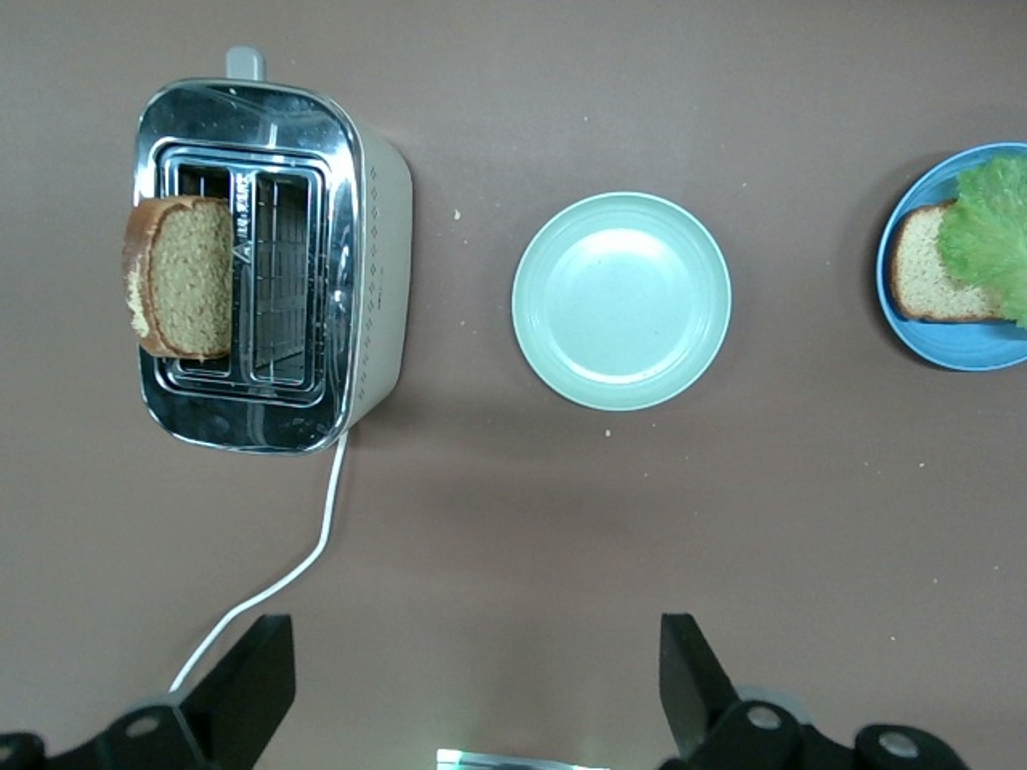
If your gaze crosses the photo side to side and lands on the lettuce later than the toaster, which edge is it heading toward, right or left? right
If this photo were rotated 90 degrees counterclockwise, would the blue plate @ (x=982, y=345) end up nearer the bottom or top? top
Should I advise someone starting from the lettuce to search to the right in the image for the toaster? no
